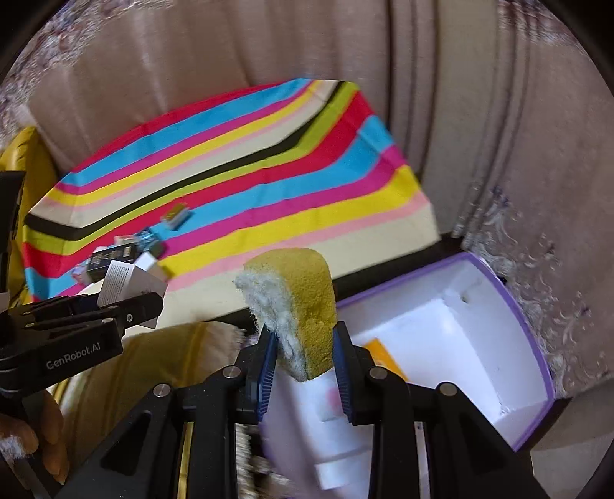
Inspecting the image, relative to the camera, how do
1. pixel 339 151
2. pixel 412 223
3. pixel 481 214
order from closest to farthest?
pixel 412 223 → pixel 339 151 → pixel 481 214

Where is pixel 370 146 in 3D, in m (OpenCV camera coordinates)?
(0.114, -0.199, 0.351)

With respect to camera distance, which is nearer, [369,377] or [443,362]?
[369,377]

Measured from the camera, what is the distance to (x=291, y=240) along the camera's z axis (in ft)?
1.01

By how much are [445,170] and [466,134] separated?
16.3cm

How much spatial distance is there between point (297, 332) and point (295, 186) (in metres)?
0.33

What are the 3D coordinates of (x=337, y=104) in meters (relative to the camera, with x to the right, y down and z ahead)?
(0.067, -0.311, 0.382)

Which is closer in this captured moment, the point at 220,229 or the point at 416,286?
the point at 416,286

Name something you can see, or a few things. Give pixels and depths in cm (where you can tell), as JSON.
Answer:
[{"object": "open purple-edged box", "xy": [537, 345]}, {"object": "yellow sponge", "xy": [299, 303], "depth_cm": 9.9}]

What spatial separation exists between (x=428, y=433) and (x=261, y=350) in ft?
0.24

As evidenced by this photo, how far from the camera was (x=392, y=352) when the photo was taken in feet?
0.99

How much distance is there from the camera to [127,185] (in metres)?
0.48

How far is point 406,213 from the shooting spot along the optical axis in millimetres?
319

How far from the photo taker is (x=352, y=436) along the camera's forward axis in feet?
0.77

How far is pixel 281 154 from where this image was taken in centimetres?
47.0

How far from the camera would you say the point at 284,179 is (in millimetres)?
406

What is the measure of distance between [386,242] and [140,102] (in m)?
0.71

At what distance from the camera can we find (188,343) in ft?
0.61
